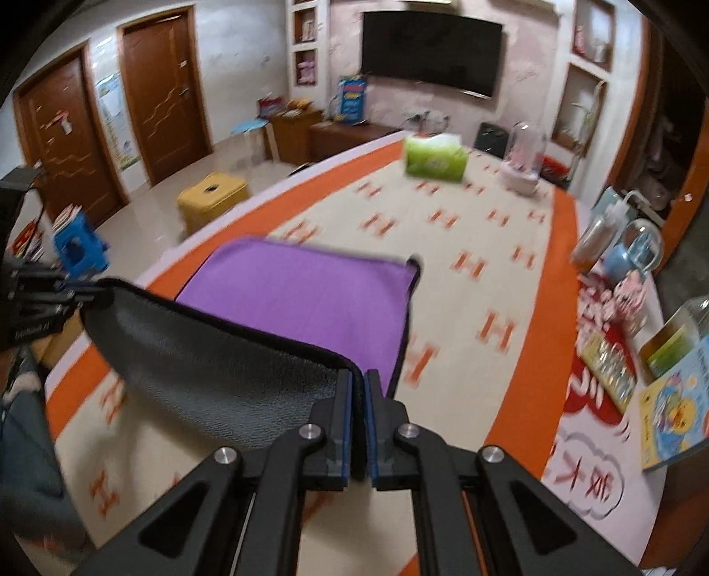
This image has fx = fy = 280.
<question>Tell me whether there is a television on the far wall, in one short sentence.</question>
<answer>Yes, a television is mounted on the far wall.</answer>
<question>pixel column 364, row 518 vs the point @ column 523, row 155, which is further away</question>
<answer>the point @ column 523, row 155</answer>
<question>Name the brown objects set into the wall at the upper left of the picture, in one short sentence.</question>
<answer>They are two brown doors.</answer>
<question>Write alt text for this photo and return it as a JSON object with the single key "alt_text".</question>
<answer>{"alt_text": "A gripper holds the edge of a purple and dark grey cloth on a table with an orange-bordered, H-patterned cover in a living room."}</answer>
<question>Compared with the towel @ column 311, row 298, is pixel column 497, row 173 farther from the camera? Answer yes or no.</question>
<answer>yes</answer>
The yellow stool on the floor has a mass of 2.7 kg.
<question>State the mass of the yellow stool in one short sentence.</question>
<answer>The yellow stool has a mass of 2.7 kg.</answer>
